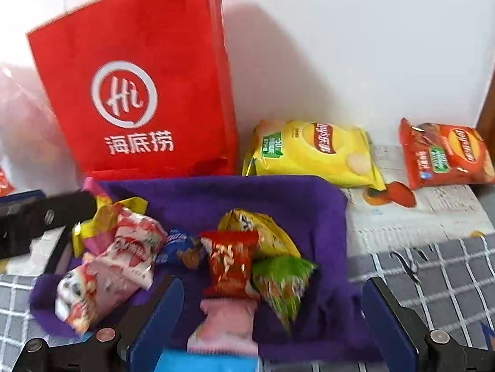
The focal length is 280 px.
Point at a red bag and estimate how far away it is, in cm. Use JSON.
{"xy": [135, 75], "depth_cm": 23.3}
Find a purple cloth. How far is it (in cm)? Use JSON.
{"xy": [330, 328], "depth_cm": 21.1}
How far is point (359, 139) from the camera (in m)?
0.378
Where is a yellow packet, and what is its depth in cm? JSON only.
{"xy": [335, 153], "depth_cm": 35.5}
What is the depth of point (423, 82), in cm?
36.5
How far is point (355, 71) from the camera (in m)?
0.359
